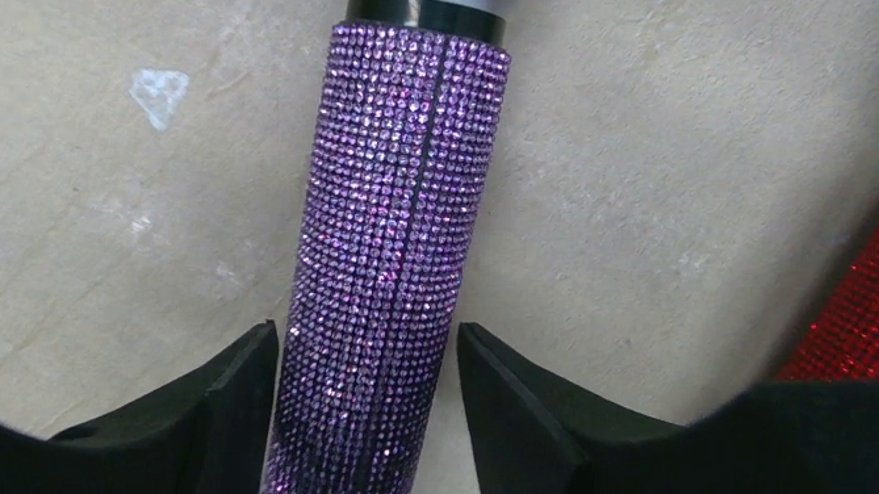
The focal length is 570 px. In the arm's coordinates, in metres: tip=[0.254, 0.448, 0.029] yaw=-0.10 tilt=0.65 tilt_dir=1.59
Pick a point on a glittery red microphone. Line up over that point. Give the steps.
Glittery red microphone: pixel (863, 342)
Spot straight below the gripper: (367, 326)
Error right in the image ≈ 0.113 m
Error up in the image ≈ 0.002 m
Image right, in the arm's axes = (cos(yaw), sin(yaw)) = (cos(-0.10), sin(-0.10)) = (0.995, -0.100)
Image up, in the arm's axes = (-sin(yaw), cos(yaw)) = (0.100, 0.995)
Move = error right × image right + error up × image up = 0.113 × (0.995, -0.100) + 0.002 × (0.100, 0.995) = (0.113, -0.009) m
New position = tip + move = (0.254, 0.448) + (0.113, -0.009) = (0.367, 0.439) m
Distance to move = √(0.113² + (-0.009)²) = 0.113 m
Lined up before the move (within 0.02 m)? 0.113 ≥ 0.02, so no
